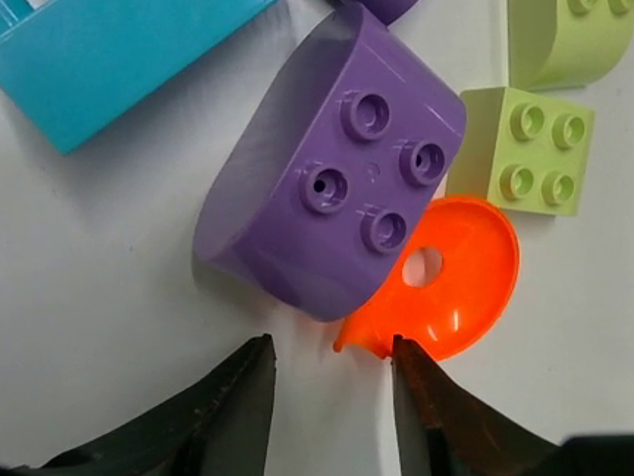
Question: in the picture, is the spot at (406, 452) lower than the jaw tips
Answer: yes

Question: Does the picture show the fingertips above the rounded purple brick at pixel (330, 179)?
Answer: no

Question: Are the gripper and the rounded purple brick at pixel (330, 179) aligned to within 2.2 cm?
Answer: no

